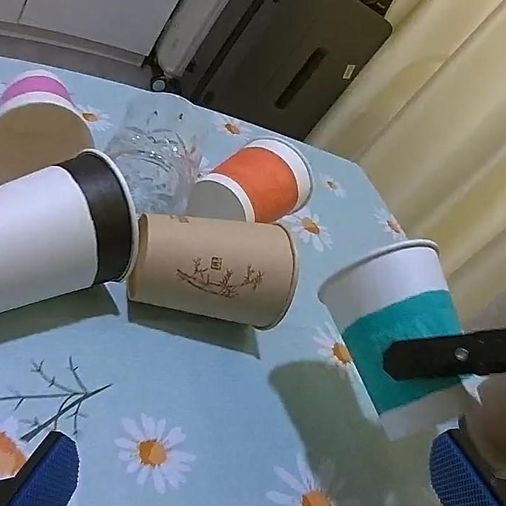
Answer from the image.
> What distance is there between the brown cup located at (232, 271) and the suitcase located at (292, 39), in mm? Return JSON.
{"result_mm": 1041}
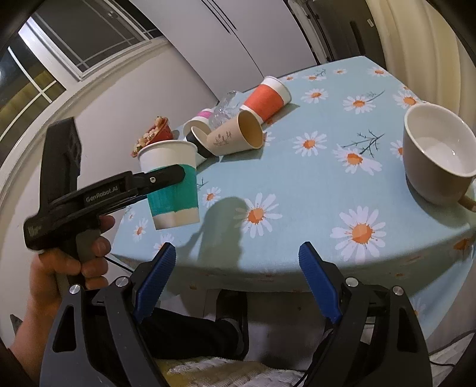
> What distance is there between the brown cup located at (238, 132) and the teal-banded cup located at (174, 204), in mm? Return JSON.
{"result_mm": 155}
